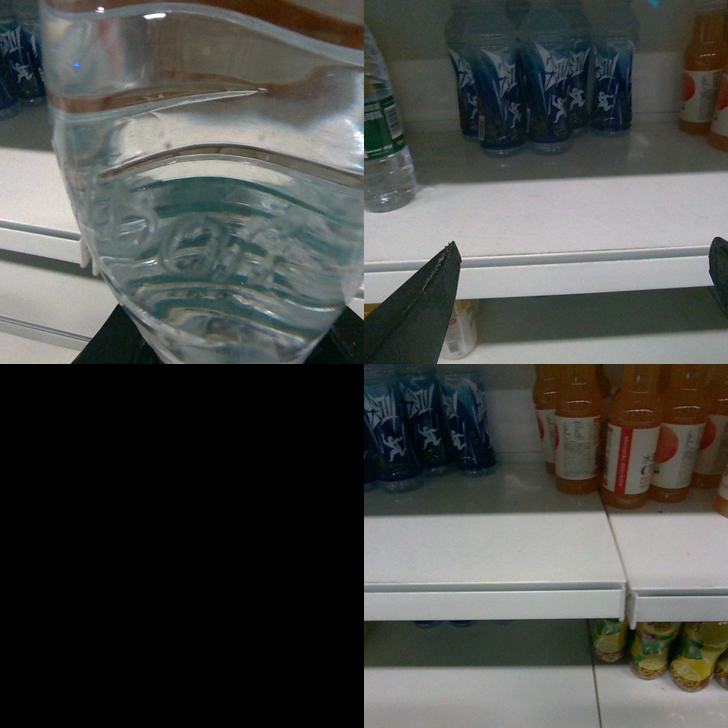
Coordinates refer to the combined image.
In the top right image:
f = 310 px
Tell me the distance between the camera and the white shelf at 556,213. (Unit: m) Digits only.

0.314

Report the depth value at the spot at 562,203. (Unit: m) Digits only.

0.332

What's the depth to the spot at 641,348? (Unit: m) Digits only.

0.476

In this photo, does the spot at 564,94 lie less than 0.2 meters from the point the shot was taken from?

no

